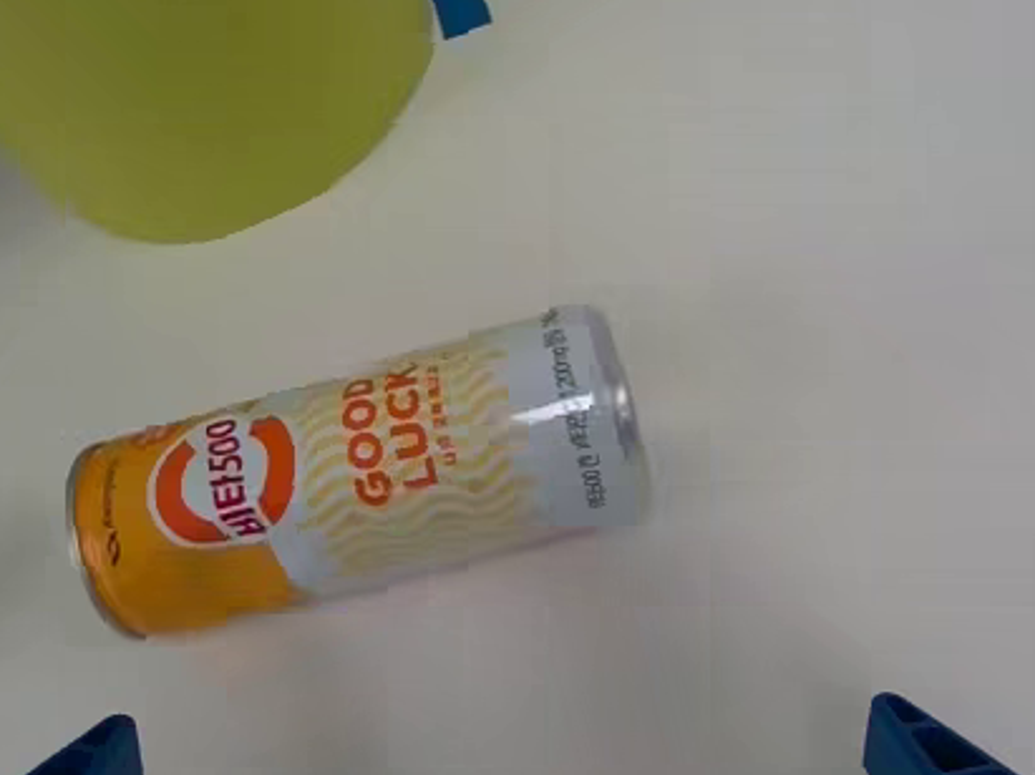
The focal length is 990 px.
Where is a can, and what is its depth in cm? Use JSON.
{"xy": [547, 426], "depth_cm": 21.3}
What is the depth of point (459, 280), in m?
0.301
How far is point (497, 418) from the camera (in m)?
0.214
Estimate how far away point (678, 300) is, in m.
0.278
